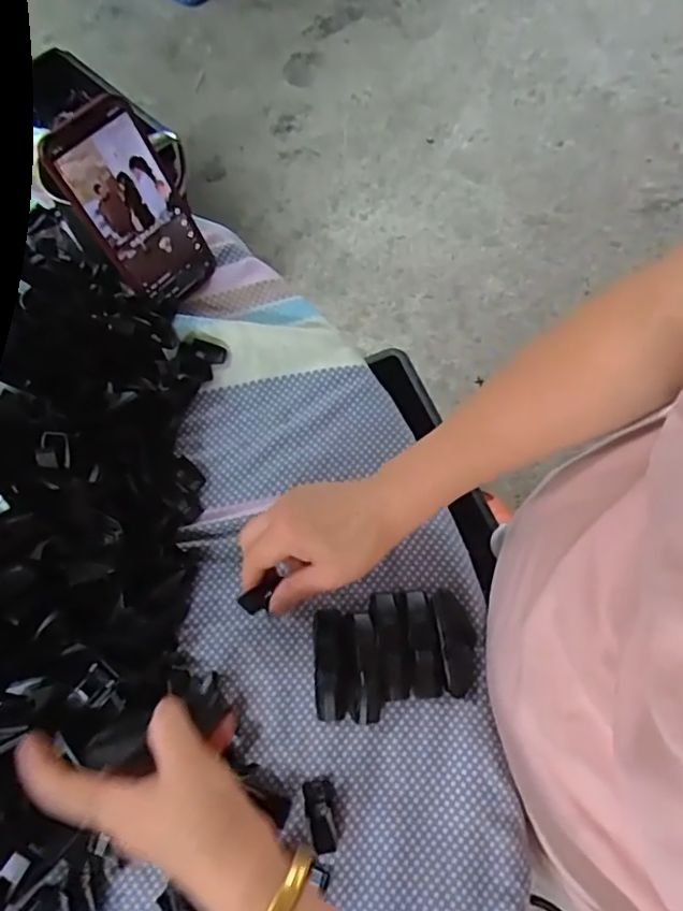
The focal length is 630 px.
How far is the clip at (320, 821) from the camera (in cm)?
40.8
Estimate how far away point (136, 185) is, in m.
0.502
